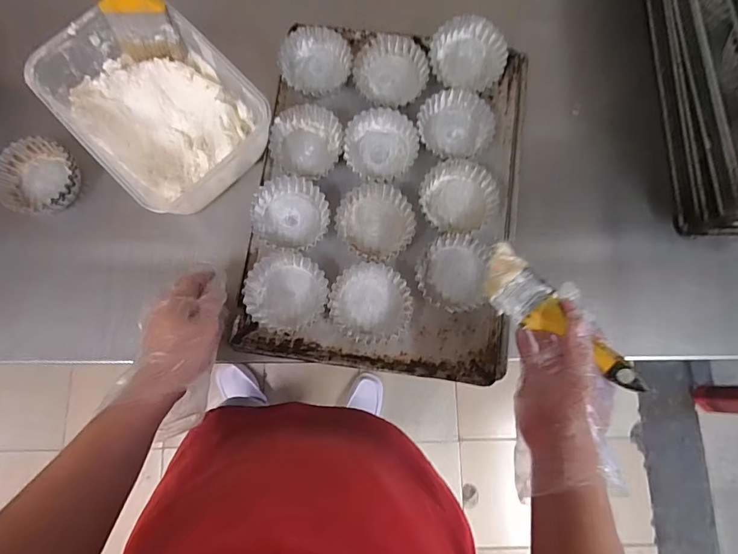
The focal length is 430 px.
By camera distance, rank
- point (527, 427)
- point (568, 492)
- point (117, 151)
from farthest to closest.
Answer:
point (117, 151) → point (527, 427) → point (568, 492)

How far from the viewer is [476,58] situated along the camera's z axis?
1.967 feet

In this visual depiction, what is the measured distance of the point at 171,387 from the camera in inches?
15.40

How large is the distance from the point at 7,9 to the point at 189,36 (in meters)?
0.44

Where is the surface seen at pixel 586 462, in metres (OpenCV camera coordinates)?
(0.187, 0.159, 0.367)

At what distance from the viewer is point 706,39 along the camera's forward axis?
0.53 metres

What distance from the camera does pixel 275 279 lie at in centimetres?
54.5

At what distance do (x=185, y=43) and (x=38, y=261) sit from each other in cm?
34.8

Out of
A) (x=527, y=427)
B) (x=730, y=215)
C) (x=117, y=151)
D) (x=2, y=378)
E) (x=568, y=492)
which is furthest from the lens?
(x=2, y=378)

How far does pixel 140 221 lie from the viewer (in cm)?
56.3

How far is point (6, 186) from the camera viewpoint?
0.56m

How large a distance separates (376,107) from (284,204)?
17.8 centimetres

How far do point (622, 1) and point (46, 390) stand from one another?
5.871ft

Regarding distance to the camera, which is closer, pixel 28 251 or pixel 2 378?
pixel 28 251

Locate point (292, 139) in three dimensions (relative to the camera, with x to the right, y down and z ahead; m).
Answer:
(-0.106, -0.189, 0.588)

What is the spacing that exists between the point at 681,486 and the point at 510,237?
4.279 ft

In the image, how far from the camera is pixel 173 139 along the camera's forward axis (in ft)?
1.90

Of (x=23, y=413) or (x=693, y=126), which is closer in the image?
(x=693, y=126)

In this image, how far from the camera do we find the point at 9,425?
134.4 cm

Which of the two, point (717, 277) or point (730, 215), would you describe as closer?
point (730, 215)

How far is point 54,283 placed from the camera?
1.855 ft

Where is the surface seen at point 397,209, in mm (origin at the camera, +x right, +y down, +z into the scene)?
(38, -88, 562)

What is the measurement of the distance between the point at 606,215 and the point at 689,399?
1176 millimetres
